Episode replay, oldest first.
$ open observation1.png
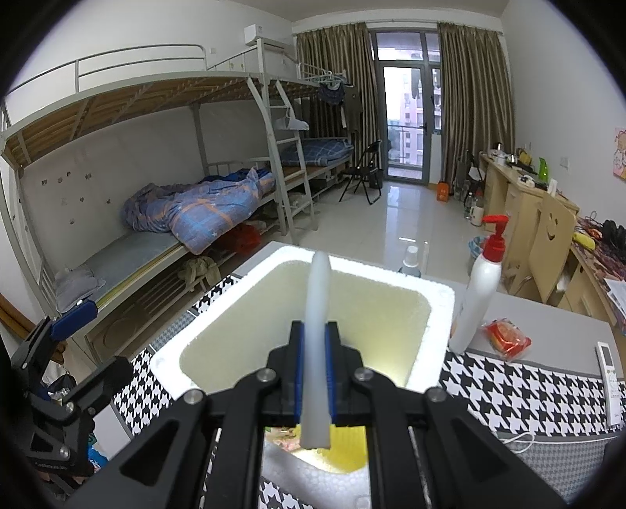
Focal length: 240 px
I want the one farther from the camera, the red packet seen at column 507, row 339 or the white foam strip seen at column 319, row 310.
the red packet
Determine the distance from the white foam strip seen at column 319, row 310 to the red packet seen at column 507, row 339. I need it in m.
roughly 0.34 meters
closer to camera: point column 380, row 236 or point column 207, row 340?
point column 207, row 340
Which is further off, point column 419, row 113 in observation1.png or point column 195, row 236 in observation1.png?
point column 419, row 113 in observation1.png
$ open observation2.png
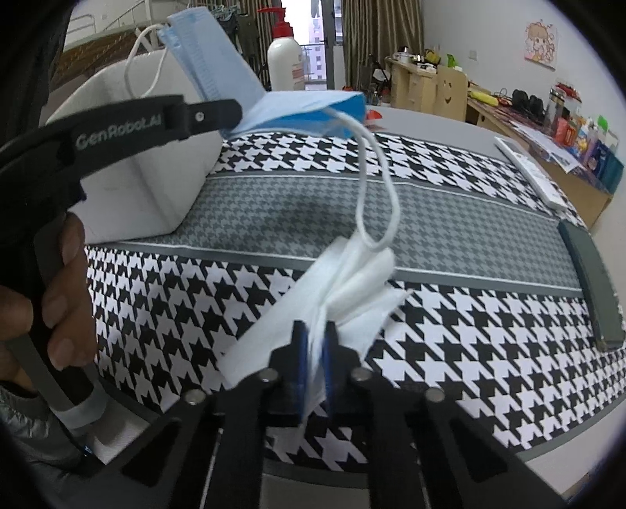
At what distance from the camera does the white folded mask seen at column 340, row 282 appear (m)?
roughly 0.14 meters
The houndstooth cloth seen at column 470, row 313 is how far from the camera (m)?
roughly 0.13 meters
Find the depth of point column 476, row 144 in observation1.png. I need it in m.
roughly 2.49 meters
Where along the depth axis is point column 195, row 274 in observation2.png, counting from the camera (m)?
roughly 0.16 meters
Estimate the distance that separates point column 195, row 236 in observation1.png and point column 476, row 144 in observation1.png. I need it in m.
roughly 3.59 meters
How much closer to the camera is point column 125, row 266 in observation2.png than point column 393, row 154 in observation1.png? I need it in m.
3.26 meters
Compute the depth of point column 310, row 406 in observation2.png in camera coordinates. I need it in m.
roughly 0.11 meters
